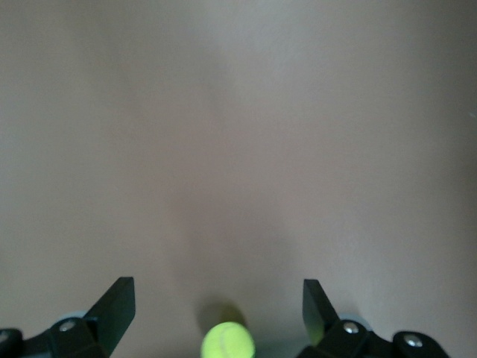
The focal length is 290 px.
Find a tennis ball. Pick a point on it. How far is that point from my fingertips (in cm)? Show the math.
Where the fingertips would meet: at (221, 285), depth ~ 16.4 cm
Tennis ball: at (227, 343), depth ~ 36.2 cm
Ahead = object depth - fingertip depth = 36.2 - 16.4 = 19.8 cm
Right of the fingertips ~ -0.5 cm
Down from the fingertips ~ 14.7 cm
Distance = sqrt(ahead**2 + right**2 + down**2) = sqrt(19.8**2 + (-0.5)**2 + 14.7**2) = 24.7 cm
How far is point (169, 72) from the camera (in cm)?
36.5
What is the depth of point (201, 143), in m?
0.376
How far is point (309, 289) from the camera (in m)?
0.134
